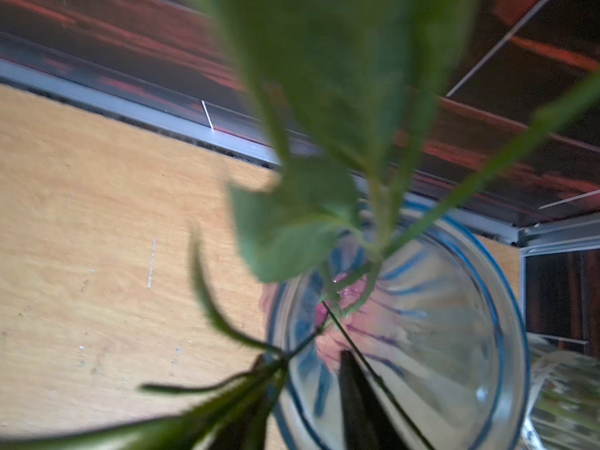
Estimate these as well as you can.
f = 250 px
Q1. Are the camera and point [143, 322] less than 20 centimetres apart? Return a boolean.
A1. False

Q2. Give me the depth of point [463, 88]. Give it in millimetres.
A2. I'd say 196 millimetres.

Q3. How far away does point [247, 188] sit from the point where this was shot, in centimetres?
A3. Approximately 30.8 centimetres.

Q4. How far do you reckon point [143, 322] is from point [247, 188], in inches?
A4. Somewhere around 7.0 inches.

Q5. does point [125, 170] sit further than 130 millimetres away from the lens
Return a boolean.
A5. True

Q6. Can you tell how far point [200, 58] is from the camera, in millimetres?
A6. 232 millimetres from the camera.

